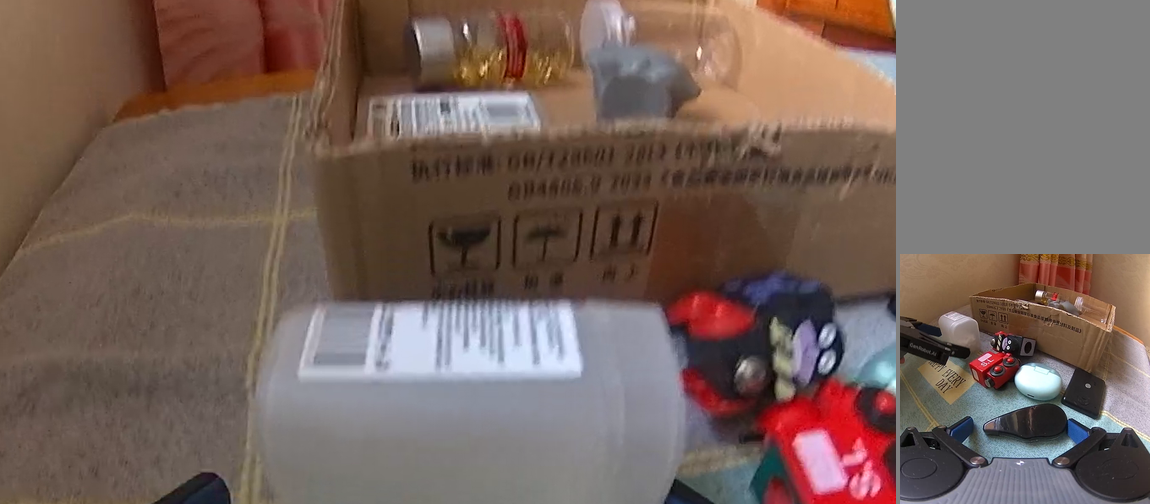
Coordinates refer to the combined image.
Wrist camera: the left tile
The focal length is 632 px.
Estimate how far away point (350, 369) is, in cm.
11.9
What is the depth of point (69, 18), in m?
0.331
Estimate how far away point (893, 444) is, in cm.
13.8
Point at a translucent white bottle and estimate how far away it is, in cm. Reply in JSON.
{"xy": [470, 440], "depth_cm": 11.3}
